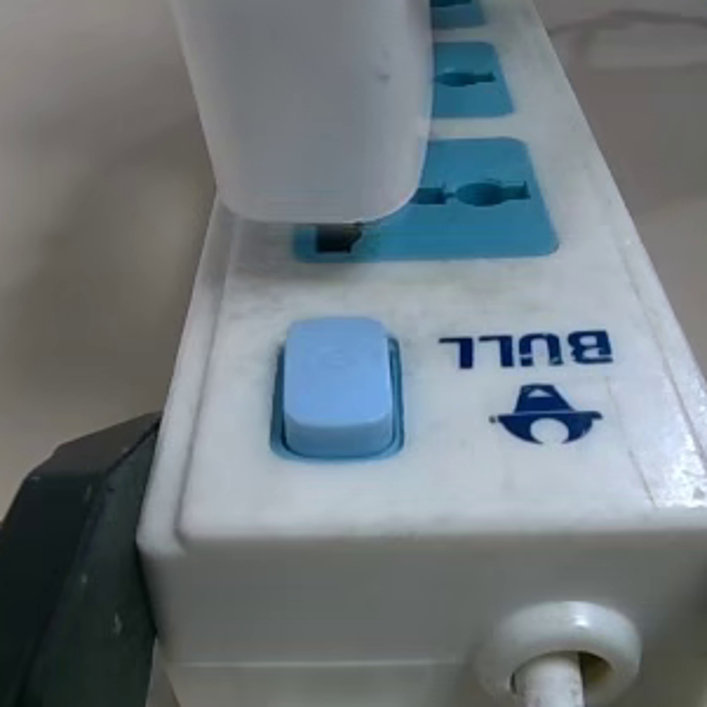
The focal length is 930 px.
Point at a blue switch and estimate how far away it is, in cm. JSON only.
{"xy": [334, 386], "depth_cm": 9.3}
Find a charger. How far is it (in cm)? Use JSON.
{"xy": [287, 24], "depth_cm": 8.4}
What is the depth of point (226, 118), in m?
0.094
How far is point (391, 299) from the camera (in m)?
0.110
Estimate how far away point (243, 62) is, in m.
0.088
